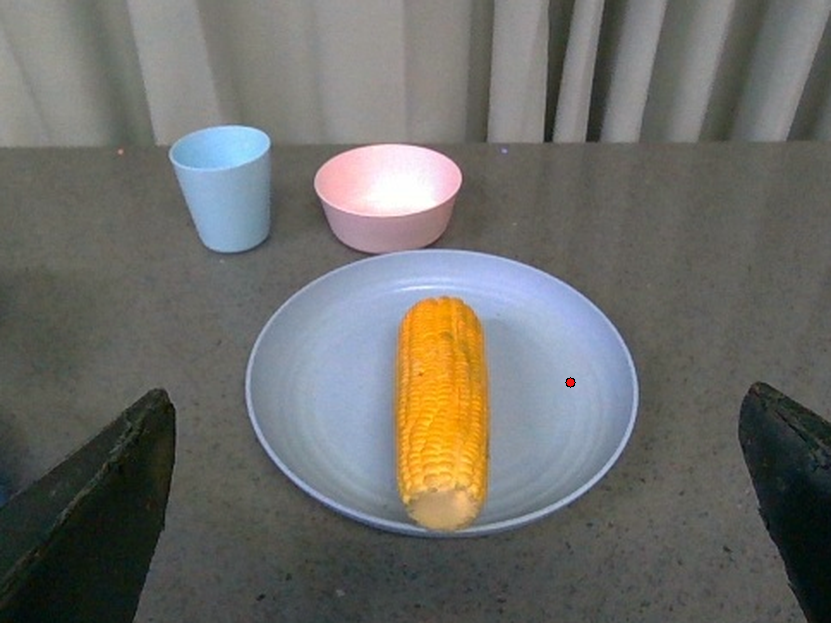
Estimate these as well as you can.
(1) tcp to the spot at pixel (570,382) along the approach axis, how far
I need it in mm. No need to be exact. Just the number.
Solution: 243
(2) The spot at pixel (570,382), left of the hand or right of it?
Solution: right
